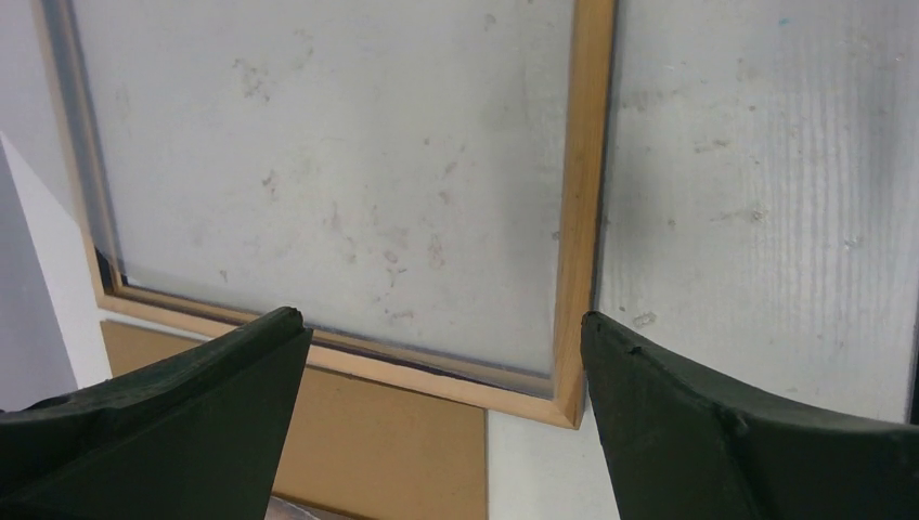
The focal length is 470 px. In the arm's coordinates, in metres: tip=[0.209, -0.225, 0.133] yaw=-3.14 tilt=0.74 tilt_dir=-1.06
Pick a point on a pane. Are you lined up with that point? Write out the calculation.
Pane: pixel (333, 130)
Spot straight below the gripper: (541, 245)
Offset right in the picture ≈ -0.137 m
Offset up in the picture ≈ 0.062 m
Picture right, in the arm's axes = (cos(yaw), sin(yaw)) = (cos(-3.14), sin(-3.14)) = (-1.000, -0.002)
Picture up, in the arm's axes = (-sin(yaw), cos(yaw)) = (0.002, -1.000)
Move = offset right × picture right + offset up × picture up = -0.137 × (-1.000, -0.002) + 0.062 × (0.002, -1.000) = (0.137, -0.062) m
New position = tip + move = (0.209, -0.225) + (0.137, -0.062) = (0.346, -0.287) m
Length of the move = √(0.137² + (-0.062)²) = 0.150 m
Lined up (within 0.02 m)? 0.150 ≥ 0.02, so no
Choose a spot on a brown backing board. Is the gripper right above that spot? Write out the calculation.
Brown backing board: pixel (384, 446)
Spot straight below the gripper: (541, 245)
Offset right in the picture ≈ -0.108 m
Offset up in the picture ≈ -0.160 m
Picture right, in the arm's axes = (cos(yaw), sin(yaw)) = (cos(-3.14), sin(-3.14)) = (-1.000, -0.002)
Picture up, in the arm's axes = (-sin(yaw), cos(yaw)) = (0.002, -1.000)
Move = offset right × picture right + offset up × picture up = -0.108 × (-1.000, -0.002) + (-0.160) × (0.002, -1.000) = (0.108, 0.160) m
New position = tip + move = (0.209, -0.225) + (0.108, 0.160) = (0.317, -0.065) m
Length of the move = √(0.108² + 0.160²) = 0.193 m
Lined up (within 0.02 m)? 0.193 ≥ 0.02, so no
